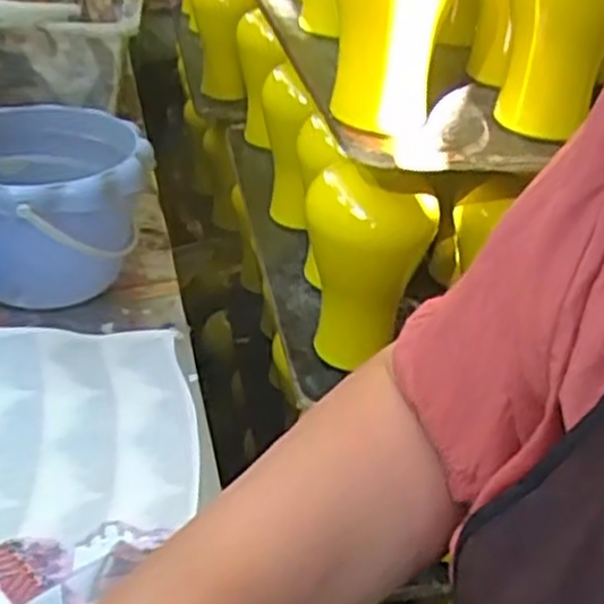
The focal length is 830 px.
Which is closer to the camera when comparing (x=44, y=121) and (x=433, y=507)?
(x=433, y=507)

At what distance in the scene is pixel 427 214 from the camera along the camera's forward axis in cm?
62.6

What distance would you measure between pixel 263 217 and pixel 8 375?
45.4 centimetres

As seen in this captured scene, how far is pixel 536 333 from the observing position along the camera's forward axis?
277 mm

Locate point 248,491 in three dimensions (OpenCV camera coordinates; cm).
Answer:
(-2.1, 7.5, 33.6)

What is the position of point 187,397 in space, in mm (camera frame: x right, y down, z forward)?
(-75, 62, 554)

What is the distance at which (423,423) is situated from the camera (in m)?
0.361

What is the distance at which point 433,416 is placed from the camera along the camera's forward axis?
0.354m

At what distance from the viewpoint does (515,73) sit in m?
0.578

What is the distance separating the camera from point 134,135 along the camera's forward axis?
65.2 cm

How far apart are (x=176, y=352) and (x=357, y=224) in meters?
0.164

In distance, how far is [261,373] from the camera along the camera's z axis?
3.948 feet

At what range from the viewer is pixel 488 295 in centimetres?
31.6

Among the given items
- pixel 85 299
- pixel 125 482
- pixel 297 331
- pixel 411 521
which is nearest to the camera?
pixel 411 521

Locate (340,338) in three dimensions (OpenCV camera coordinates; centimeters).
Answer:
(3.0, 2.8, 65.2)

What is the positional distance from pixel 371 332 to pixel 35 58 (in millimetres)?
438

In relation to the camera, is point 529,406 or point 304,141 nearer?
point 529,406

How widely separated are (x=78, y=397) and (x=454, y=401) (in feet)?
0.939

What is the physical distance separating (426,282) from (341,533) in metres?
0.520

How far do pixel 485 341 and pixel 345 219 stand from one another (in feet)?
1.063

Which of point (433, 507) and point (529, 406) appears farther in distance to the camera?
point (433, 507)

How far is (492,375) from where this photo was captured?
1.034 feet

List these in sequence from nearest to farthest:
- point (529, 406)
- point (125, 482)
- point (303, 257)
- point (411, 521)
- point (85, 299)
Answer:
point (529, 406) < point (411, 521) < point (125, 482) < point (85, 299) < point (303, 257)
